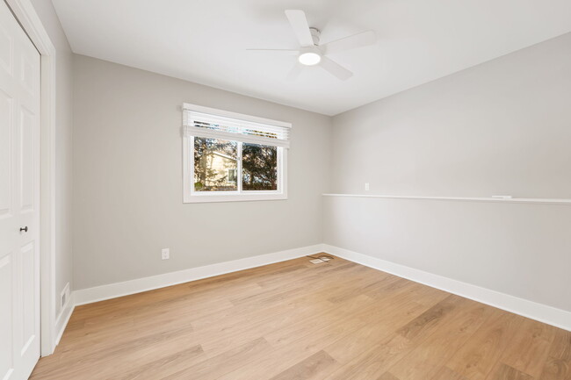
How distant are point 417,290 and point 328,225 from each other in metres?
1.76

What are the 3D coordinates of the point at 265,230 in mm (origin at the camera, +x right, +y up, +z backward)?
(-294, -602, -3568)

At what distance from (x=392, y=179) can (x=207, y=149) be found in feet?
8.43

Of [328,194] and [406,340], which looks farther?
[328,194]

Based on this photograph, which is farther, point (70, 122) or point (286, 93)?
point (286, 93)

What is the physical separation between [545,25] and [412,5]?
1.20m

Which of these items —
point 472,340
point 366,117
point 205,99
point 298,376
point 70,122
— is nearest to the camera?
point 298,376

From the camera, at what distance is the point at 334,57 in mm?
2447

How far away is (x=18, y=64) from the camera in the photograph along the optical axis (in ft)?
4.25

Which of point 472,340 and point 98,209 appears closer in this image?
point 472,340

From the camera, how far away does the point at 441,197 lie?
9.00 ft

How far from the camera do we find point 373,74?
9.12ft

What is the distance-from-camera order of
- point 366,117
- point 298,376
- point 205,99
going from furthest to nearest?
point 366,117, point 205,99, point 298,376

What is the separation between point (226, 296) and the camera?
2529mm

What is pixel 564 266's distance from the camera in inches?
78.9

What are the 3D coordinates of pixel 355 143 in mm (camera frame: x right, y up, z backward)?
(1143, 762, -3922)

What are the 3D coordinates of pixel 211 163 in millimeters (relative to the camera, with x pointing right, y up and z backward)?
(-992, 352, -3203)

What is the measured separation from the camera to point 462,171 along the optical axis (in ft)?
8.81

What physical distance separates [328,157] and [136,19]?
126 inches

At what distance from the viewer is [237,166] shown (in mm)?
3430

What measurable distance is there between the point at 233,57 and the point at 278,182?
192 cm

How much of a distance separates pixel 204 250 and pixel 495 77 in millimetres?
3753

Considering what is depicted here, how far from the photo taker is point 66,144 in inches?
80.9
